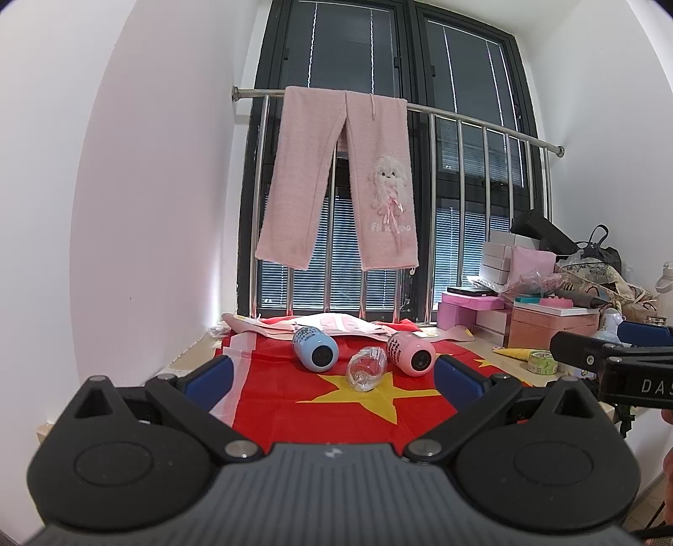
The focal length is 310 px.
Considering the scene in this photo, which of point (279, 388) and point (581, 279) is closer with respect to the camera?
point (279, 388)

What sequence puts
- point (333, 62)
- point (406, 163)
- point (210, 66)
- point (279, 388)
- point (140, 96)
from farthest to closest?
point (333, 62)
point (406, 163)
point (210, 66)
point (279, 388)
point (140, 96)

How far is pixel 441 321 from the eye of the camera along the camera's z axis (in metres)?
1.116

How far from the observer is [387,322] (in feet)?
3.941

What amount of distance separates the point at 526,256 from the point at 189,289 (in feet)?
3.433

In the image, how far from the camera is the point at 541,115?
4.207 feet

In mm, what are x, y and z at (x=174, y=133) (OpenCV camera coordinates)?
(-339, -309, 538)

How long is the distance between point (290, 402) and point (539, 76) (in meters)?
1.987

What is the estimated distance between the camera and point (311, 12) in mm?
1138

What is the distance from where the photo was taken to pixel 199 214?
2.621ft

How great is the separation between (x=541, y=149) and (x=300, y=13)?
4.567 ft

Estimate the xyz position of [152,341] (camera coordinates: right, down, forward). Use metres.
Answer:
(-0.352, 0.115, 0.516)

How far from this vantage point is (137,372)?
0.445 m

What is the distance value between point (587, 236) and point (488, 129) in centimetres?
66.4

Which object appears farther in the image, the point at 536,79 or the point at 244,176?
the point at 536,79

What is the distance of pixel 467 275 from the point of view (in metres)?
1.185

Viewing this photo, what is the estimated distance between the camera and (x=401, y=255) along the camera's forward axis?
3.384 feet
